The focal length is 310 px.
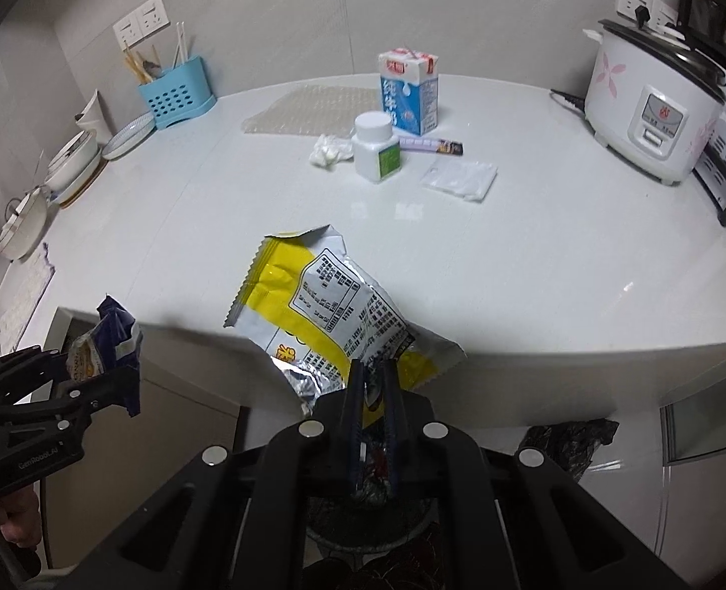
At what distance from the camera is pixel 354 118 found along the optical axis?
394mm

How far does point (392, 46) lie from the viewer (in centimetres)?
44.0

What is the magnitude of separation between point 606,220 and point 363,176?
28.6cm

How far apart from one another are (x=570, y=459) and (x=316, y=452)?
3.188 feet

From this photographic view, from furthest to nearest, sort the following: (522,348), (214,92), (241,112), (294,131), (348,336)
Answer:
(214,92) → (241,112) → (294,131) → (522,348) → (348,336)

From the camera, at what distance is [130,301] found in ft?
0.919

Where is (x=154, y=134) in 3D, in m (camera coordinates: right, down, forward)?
(-0.498, -0.378, 0.534)

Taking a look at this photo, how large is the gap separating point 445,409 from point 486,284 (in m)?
0.368

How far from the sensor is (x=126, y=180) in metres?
0.440

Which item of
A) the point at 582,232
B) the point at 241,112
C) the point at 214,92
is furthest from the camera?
the point at 214,92

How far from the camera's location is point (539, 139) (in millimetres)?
344

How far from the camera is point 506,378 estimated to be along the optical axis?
1.071 ft

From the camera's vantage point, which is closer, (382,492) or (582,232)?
(582,232)

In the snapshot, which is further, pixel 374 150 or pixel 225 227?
pixel 225 227

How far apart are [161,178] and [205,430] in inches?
26.75

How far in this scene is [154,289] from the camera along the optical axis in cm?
28.3

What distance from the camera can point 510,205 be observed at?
11.11 inches

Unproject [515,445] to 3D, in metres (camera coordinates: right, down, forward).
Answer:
(0.511, 0.513, 0.863)

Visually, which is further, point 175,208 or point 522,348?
point 175,208

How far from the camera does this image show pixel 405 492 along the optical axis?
0.208ft

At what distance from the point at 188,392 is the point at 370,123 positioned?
0.745 meters

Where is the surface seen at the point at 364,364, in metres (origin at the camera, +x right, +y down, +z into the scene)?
(0.000, 0.027, 0.120)

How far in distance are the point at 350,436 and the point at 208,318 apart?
0.225 m
